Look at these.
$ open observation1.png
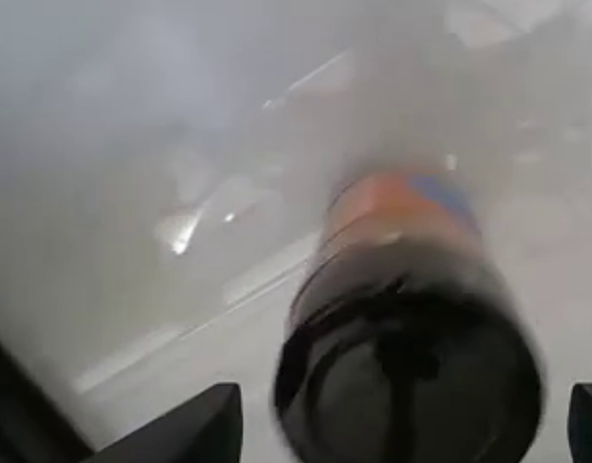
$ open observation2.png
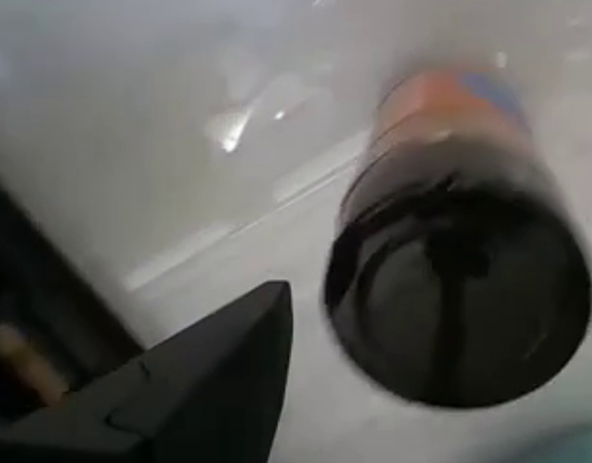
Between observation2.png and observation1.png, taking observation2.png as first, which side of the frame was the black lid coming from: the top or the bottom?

The top.

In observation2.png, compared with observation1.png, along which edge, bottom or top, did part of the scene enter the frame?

Bottom.

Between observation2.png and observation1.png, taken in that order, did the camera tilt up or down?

Up.

